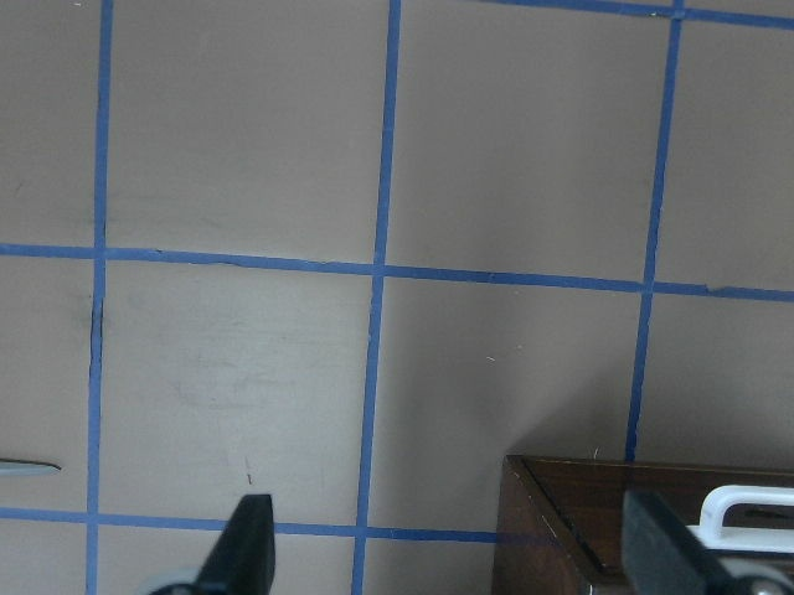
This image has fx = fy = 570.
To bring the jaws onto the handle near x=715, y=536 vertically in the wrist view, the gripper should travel 11cm down.
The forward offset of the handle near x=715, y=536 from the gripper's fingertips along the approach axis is 19cm.
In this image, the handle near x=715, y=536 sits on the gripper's right.
